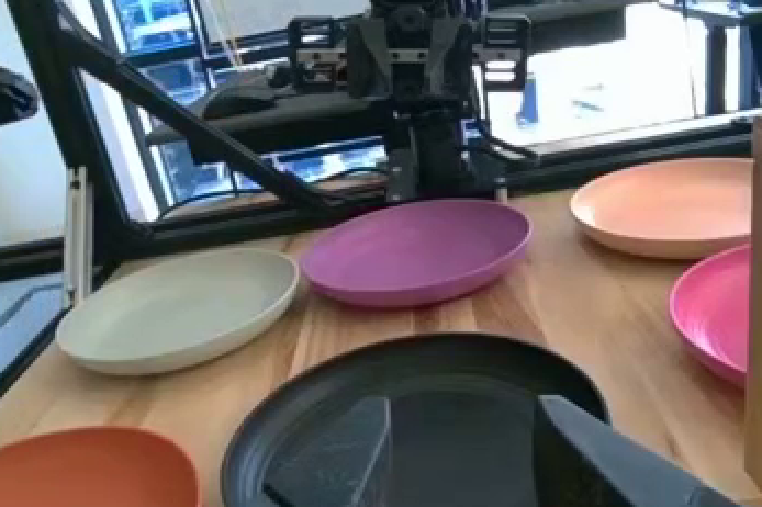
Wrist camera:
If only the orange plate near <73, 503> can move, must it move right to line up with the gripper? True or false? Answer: true
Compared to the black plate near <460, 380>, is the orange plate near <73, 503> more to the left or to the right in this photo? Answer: left
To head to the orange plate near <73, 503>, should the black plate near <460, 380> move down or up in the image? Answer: down
